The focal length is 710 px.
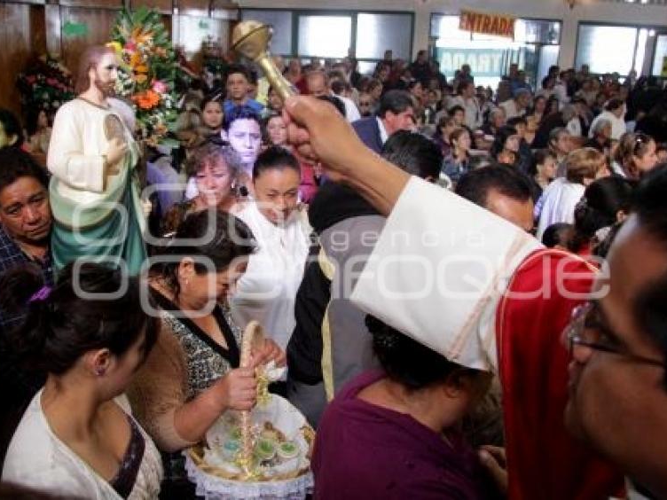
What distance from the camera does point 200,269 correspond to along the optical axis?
6.58 feet

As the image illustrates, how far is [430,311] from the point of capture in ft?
3.70

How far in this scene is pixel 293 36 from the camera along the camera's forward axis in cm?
1425

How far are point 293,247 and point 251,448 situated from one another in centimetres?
139

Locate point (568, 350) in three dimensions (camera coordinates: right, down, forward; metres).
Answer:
(0.33, 0.14, 1.00)

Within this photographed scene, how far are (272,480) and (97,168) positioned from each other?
2047 mm

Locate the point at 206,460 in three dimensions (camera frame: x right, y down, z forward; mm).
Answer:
(-324, 536, 1814)

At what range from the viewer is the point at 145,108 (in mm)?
4553

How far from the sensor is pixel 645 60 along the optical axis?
593 inches

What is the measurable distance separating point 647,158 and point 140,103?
3.46 m

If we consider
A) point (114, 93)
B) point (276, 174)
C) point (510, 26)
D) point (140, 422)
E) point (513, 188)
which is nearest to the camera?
point (140, 422)

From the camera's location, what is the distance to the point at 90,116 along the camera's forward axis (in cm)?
345

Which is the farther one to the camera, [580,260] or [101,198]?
[101,198]

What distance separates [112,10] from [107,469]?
6.08 meters

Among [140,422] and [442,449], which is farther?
[140,422]

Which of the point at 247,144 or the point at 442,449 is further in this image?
the point at 247,144

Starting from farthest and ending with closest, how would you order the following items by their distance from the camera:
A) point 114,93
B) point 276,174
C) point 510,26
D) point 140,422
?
point 510,26 > point 114,93 > point 276,174 > point 140,422

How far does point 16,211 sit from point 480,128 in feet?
25.3

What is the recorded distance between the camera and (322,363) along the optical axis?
2.02m

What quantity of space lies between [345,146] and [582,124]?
907cm

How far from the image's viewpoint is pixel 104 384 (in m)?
1.51

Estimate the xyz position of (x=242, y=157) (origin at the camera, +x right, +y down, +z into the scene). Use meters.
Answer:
(-0.56, -0.57, 4.39)

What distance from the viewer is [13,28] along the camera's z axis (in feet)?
16.3
